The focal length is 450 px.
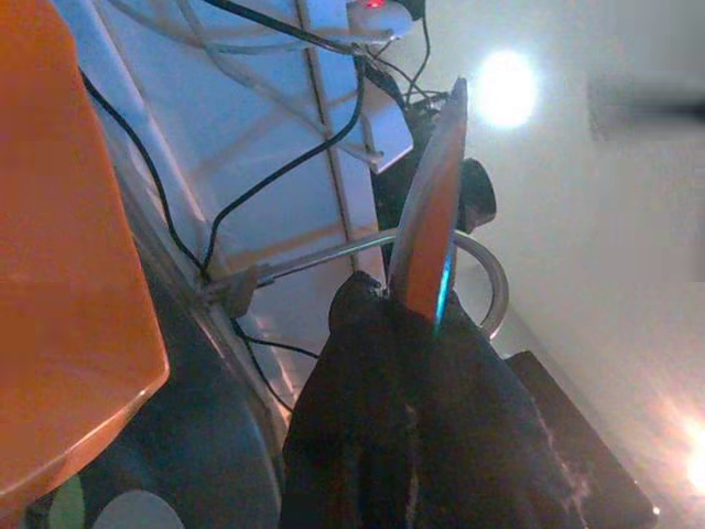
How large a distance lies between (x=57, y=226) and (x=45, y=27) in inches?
3.01

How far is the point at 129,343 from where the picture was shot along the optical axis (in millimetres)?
155

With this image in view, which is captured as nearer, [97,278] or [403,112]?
[97,278]

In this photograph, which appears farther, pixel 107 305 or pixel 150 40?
pixel 150 40

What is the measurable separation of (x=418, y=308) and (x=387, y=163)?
1.396 feet

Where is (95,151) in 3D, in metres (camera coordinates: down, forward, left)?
(-0.047, 0.185, 0.109)

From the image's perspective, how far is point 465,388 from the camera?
62mm

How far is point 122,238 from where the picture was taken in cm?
18.3

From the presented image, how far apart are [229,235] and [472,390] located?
19.24 inches

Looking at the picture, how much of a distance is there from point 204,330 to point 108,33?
300 millimetres

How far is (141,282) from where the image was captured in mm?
177

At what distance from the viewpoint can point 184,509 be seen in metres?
0.550

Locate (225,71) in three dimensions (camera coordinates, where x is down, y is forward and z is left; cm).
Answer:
(-17.1, 39.4, 11.6)

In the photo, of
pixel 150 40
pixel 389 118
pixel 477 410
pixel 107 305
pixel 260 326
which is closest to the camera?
pixel 477 410

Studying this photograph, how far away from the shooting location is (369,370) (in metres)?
0.064

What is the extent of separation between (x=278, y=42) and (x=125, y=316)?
0.999 feet

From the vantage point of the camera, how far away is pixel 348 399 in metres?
0.062

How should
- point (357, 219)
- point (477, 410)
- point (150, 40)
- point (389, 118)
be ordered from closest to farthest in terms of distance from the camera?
point (477, 410), point (150, 40), point (389, 118), point (357, 219)

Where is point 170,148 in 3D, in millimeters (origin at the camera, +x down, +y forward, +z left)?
(-114, 436, 182)

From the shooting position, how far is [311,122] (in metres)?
0.445

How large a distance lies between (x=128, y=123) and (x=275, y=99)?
0.134 m

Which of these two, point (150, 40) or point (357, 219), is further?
point (357, 219)

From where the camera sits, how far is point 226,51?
38.1 centimetres
